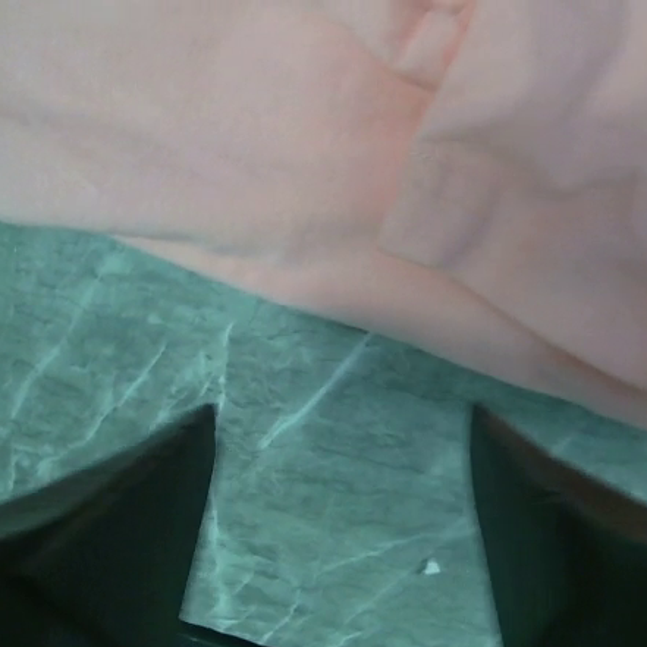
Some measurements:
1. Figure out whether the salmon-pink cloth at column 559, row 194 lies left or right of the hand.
Right
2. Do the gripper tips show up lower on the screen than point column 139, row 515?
No
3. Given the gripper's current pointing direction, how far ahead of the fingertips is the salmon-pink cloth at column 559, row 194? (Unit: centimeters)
Around 5.7 cm
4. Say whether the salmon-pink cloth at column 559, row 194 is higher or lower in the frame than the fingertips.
Higher
